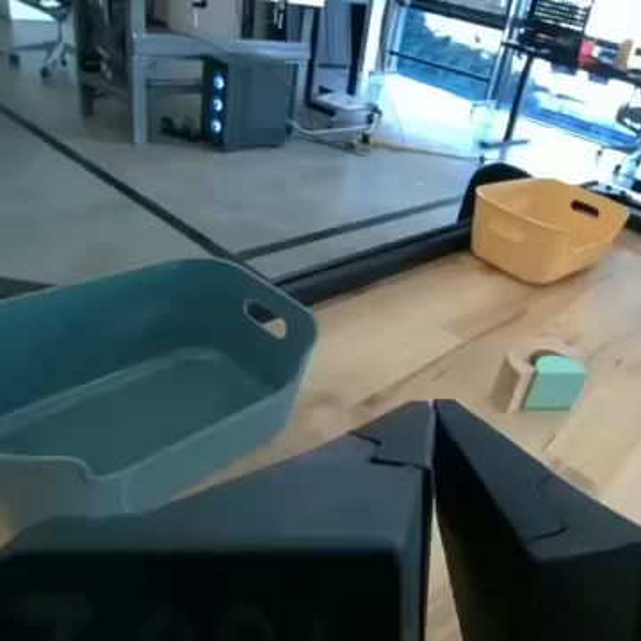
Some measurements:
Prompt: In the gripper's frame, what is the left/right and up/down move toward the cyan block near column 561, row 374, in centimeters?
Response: Right 10.2 centimeters; down 9.2 centimeters.

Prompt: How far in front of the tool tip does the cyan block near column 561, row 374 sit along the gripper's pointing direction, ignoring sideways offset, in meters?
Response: Approximately 0.223 meters.

